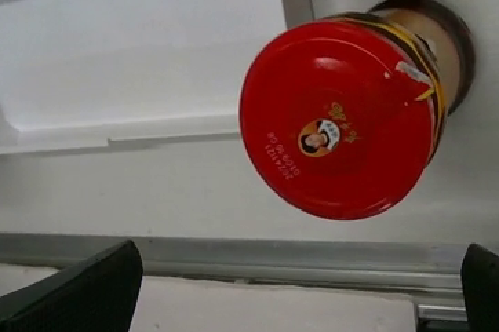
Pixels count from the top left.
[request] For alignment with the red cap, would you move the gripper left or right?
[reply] right
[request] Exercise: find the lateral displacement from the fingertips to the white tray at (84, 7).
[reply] 14.9 cm to the left
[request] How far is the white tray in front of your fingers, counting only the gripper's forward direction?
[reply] 23.0 cm
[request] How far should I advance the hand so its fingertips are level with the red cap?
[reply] 4.2 cm
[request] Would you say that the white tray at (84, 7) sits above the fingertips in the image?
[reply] yes
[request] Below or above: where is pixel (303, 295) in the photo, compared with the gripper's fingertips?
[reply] below
